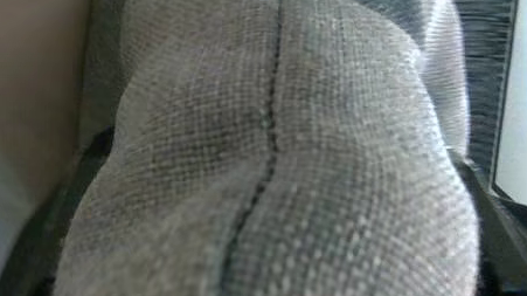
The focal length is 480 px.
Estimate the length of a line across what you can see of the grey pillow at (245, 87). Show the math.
True size ≈ 9.2 cm
Opposite edges: (84, 87), (465, 87)
Size in pixels = 465 - 84 = 381 px
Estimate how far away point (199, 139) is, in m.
0.060
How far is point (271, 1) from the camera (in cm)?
6.9
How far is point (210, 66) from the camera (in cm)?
6.5
